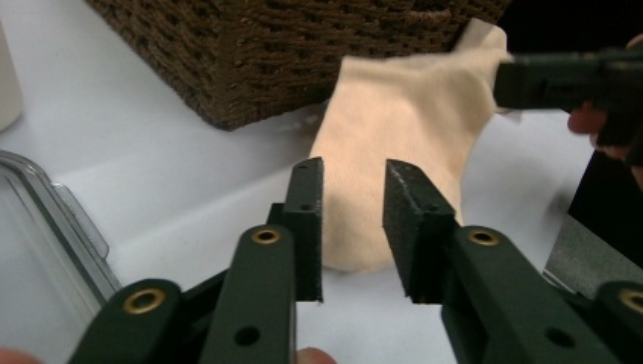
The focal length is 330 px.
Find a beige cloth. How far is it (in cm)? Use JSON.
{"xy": [411, 106], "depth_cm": 16.3}
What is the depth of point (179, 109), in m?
0.192
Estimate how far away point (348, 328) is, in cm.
13.2
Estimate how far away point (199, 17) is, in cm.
15.8
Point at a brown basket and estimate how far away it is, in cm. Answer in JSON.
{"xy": [246, 55], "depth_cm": 16.4}
